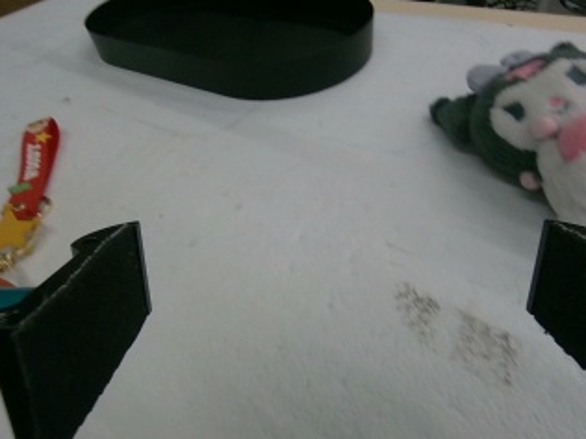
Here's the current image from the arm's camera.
### For this image, is the camera closer to the point at column 386, row 36 or not, when compared with the point at column 141, row 295?
No.

### Quick check: how far is the point at column 386, row 36 from the point at column 188, row 323 (cm)? Round it. Number only.
30

### The point at column 188, row 323 — depth (cm)? Round it. Number only.
17

### Depth estimate for the point at column 275, row 339, please. [cm] Round it. Number only.
16

### What's the straight distance from the point at column 65, row 128 over to the point at column 97, row 278 (cm)? Round it. Number only.
28

